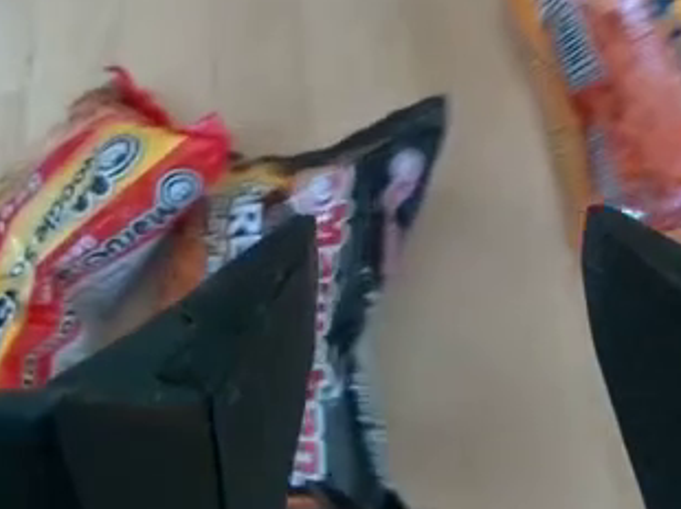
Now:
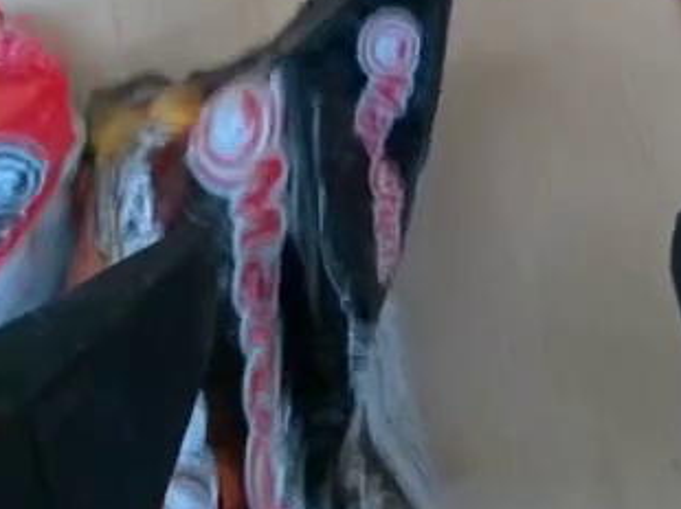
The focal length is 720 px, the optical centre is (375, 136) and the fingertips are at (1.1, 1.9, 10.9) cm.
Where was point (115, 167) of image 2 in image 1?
[227, 199]
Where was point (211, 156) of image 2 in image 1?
[310, 202]
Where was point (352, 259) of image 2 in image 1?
[377, 267]
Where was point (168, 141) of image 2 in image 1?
[272, 189]
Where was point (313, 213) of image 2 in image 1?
[361, 240]
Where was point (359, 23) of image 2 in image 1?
[395, 152]
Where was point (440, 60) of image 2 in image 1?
[433, 182]
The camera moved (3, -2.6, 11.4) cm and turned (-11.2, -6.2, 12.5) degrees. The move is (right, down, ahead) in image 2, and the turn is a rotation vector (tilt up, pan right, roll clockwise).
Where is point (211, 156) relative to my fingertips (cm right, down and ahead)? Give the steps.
In image 1: (310, 202)
Lens distortion: small
With the camera's turn undone = (310, 202) rotated by (11.2, 6.2, -12.5) degrees = (388, 66)
Shift in x = 388 - 211 = 177 px
Pixels from centre = 388 - 375 = 13 px
Depth = (focal length · move right - pixels from centre · move ahead) / shift = (720 · 3 - 13 · 11.4) / 177 = (2160 - 148.2) / 177 = 2011.8 / 177 = 11.4 cm
Right of the camera = (x - centre x) · depth / focal length = (211 - 375) · 11.4 / 720 = -2.6 cm
Down from the camera = (y - centre y) · depth / focal length = (156 - 136) · 11.4 / 720 = 0.3 cm
From the fingertips = (right, down, depth) - fingertips = (-2.6, 0.3, 11.4) - (1.1, 1.9, 10.9) = (-3.7, -1.6, 0.5) cm
Between the fingers? maybe
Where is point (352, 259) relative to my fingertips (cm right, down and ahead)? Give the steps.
In image 1: (377, 267)
Lens distortion: small
With the camera's turn undone = (377, 267) rotated by (11.2, 6.2, -12.5) degrees = (467, 114)
Shift in y = 114 - 259 = -145 px
Pixels from centre = 114 - 136 = -22 px
Depth = (focal length · move down - pixels from centre · move ahead) / shift = (720 · (-2.6) - (-22) · 11.4) / (-145) = (-1872 - (-250.8)) / (-145) = -1621.2 / (-145) = 11.2 cm
Right of the camera = (x - centre x) · depth / focal length = (352 - 375) · 11.2 / 720 = -0.4 cm
Down from the camera = (y - centre y) · depth / focal length = (259 - 136) · 11.2 / 720 = 1.9 cm
From the fingertips = (right, down, depth) - fingertips = (-0.4, 1.9, 11.2) - (1.1, 1.9, 10.9) = (-1.5, 0.0, 0.3) cm
Between the fingers? yes
